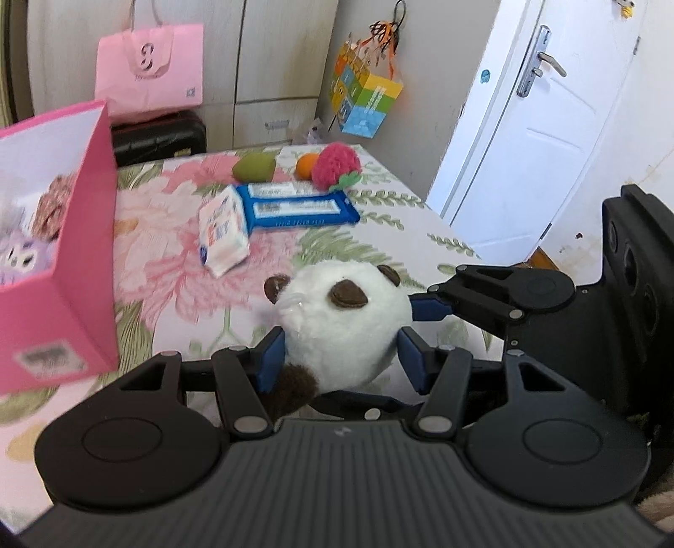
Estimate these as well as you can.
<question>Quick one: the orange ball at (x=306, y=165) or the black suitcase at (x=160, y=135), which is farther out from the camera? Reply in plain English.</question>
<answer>Comparing the black suitcase at (x=160, y=135) with the orange ball at (x=306, y=165), the object at greater depth is the black suitcase.</answer>
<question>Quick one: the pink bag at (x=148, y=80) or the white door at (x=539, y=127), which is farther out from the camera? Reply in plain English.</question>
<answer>Comparing the white door at (x=539, y=127) with the pink bag at (x=148, y=80), the object at greater depth is the white door.</answer>
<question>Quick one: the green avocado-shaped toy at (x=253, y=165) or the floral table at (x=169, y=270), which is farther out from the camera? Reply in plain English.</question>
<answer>Comparing the floral table at (x=169, y=270) with the green avocado-shaped toy at (x=253, y=165), the object at greater depth is the green avocado-shaped toy.</answer>
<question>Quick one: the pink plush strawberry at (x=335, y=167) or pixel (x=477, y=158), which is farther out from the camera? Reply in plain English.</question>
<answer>Comparing pixel (x=477, y=158) with the pink plush strawberry at (x=335, y=167), the object at greater depth is pixel (x=477, y=158).</answer>
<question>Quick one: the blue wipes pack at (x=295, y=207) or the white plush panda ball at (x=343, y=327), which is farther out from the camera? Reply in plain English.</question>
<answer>Comparing the white plush panda ball at (x=343, y=327) with the blue wipes pack at (x=295, y=207), the object at greater depth is the blue wipes pack.</answer>
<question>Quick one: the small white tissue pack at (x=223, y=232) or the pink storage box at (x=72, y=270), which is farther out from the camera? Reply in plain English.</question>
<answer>Comparing the pink storage box at (x=72, y=270) with the small white tissue pack at (x=223, y=232), the object at greater depth is the small white tissue pack.</answer>
